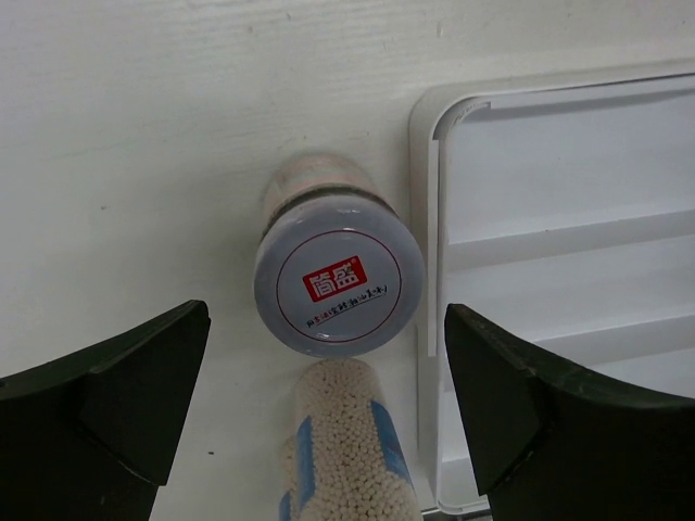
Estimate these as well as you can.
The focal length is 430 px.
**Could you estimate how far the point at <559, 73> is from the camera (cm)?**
22.1 centimeters

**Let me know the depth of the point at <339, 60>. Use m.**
0.207 meters

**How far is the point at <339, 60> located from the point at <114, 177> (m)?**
0.128 meters

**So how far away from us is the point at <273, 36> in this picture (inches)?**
7.8 inches

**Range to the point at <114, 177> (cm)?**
21.6 centimeters

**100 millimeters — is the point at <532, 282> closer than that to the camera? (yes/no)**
No

